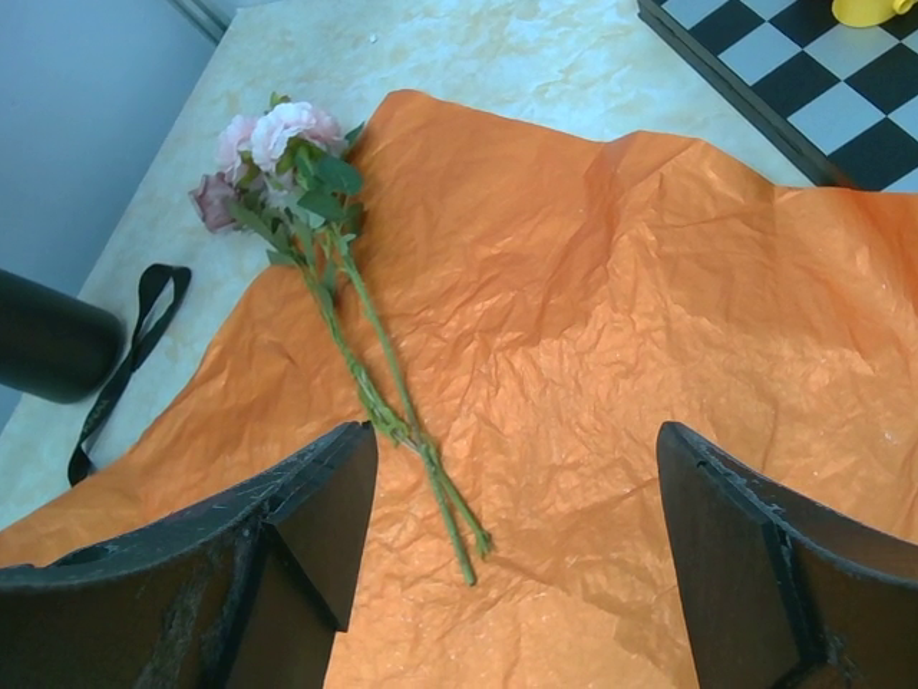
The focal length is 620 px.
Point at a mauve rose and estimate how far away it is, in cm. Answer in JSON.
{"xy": [213, 194], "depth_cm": 57.5}
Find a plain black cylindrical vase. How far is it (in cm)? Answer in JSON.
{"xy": [6, 329], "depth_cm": 52.1}
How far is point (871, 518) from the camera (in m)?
0.284
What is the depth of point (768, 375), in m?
0.322
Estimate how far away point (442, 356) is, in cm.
42.9
